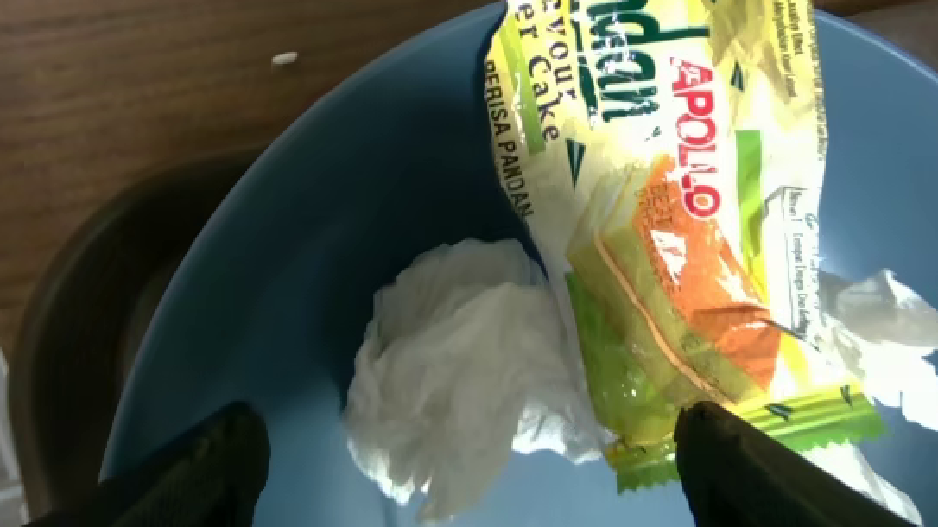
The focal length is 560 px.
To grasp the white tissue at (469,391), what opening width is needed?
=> 4.5 cm wide.
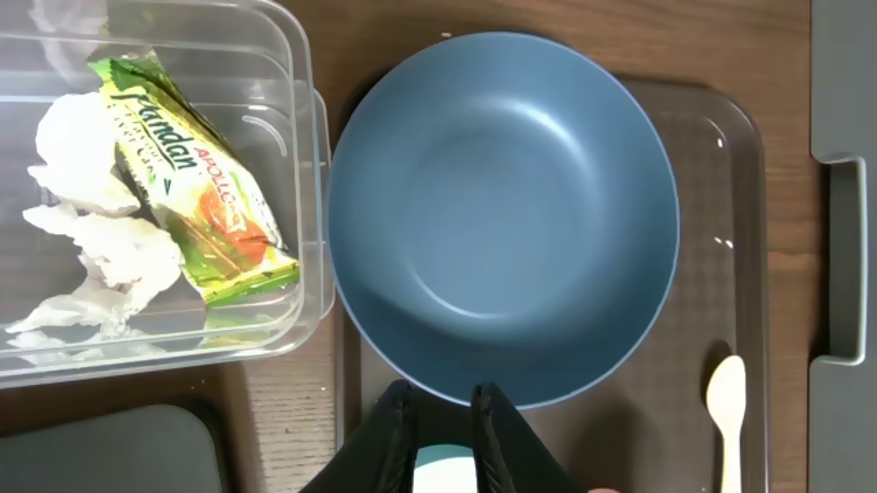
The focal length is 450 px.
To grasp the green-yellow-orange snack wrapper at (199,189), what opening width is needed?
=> 5.0 cm wide.
